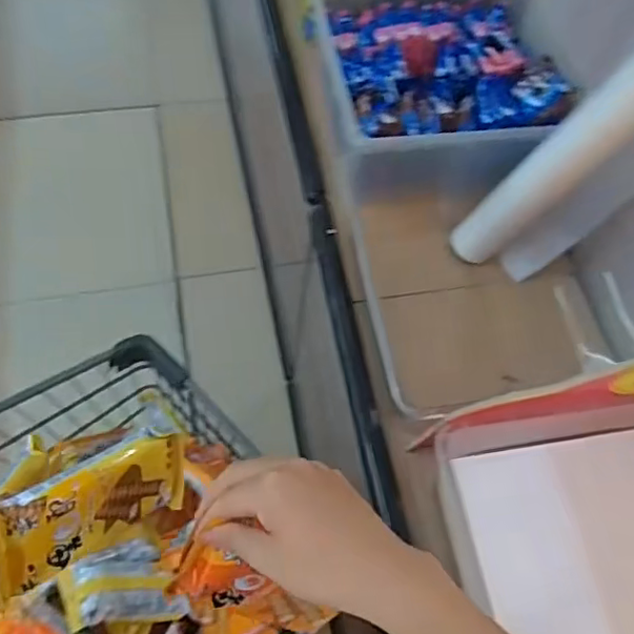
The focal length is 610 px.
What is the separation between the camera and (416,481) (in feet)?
2.155

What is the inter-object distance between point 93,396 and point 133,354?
0.250ft

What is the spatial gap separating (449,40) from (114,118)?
123.2 centimetres

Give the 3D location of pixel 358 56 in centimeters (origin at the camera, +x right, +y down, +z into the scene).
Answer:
(5.3, -33.8, 78.4)

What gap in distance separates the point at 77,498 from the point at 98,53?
2.049 metres

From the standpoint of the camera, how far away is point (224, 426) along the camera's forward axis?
0.713 metres

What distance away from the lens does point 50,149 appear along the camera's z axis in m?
1.685

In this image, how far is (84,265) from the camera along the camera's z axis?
1530 millimetres

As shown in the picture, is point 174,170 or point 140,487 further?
point 174,170

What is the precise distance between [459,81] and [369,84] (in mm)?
118

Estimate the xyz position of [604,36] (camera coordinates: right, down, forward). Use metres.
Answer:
(0.318, -0.311, 0.679)

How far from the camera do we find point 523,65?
0.763 meters

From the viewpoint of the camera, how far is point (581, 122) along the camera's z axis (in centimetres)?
60.5

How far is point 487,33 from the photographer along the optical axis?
2.685ft

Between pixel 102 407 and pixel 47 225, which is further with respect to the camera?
pixel 47 225

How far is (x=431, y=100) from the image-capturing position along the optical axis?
759mm

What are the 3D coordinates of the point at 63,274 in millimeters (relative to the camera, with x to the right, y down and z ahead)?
(-647, -107, 1533)

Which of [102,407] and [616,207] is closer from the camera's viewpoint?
[616,207]

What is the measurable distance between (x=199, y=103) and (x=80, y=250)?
593mm

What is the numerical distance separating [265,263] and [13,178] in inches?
29.24

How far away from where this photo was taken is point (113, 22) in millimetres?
2073

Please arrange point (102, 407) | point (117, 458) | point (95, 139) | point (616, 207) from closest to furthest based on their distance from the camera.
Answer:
point (117, 458) < point (616, 207) < point (102, 407) < point (95, 139)

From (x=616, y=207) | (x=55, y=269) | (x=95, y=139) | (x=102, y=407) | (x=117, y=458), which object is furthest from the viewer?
(x=95, y=139)
